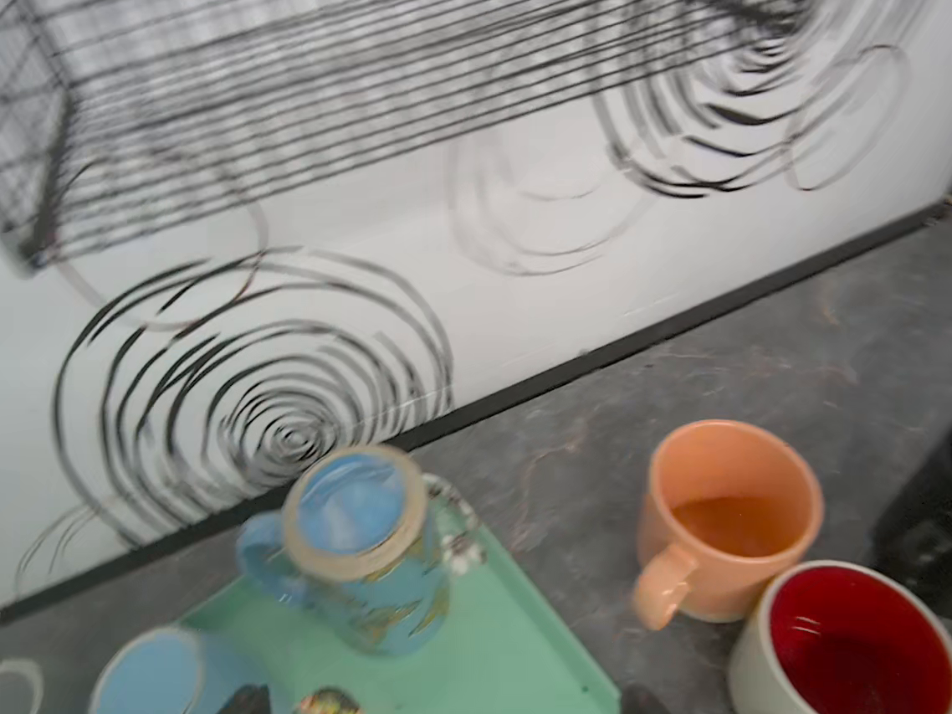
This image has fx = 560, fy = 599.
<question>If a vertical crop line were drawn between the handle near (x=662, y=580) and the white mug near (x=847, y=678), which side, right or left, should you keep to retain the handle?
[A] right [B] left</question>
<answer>[B] left</answer>
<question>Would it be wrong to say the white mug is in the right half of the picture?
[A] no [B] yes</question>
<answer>[A] no</answer>
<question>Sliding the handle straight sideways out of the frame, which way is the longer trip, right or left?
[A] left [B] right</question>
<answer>[A] left</answer>
